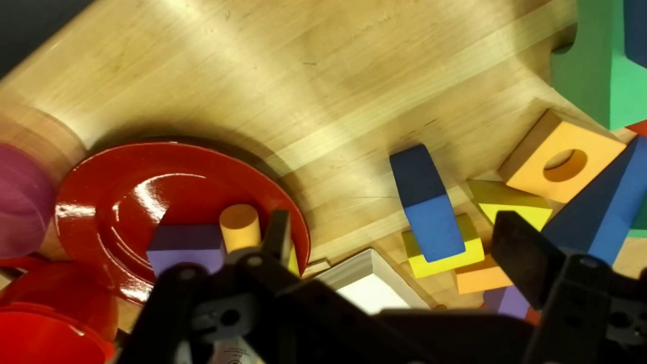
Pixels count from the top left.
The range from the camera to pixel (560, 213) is 399 mm.
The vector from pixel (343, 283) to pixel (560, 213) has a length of 246 mm.
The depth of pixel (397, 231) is 413 mm.
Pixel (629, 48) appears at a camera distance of 217 mm.
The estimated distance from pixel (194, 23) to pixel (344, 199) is 209 mm.
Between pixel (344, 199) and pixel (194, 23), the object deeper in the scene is pixel (344, 199).
